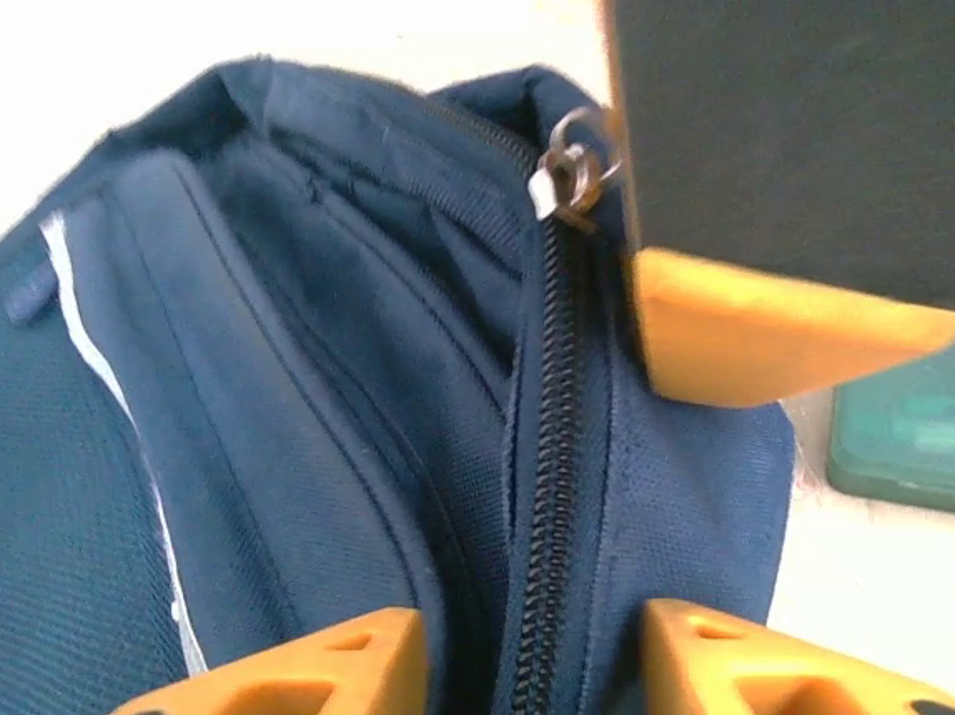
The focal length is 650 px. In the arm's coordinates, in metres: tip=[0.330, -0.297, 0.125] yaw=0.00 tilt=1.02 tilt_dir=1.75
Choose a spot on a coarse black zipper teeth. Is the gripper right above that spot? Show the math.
Coarse black zipper teeth: pixel (538, 499)
Where the gripper would land: (527, 631)
Gap right in the picture ≈ 0.006 m
Gap up in the picture ≈ 0.012 m
Picture right, in the arm's axes = (cos(yaw), sin(yaw)) = (cos(0.00), sin(0.00)) = (1.000, 0.000)
Picture up, in the arm's axes = (-sin(yaw), cos(yaw)) = (0.000, 1.000)
Move = gap right * picture right + gap up * picture up = 0.006 * (1.000, 0.000) + 0.012 * (0.000, 1.000) = (0.006, 0.012) m
New position = tip + move = (0.330, -0.297) + (0.006, 0.012) = (0.336, -0.285) m
Length of the move = sqrt(0.006^2 + 0.012^2) = 0.013 m
Lined up (within 0.02 m)? 0.013 < 0.02, so yes
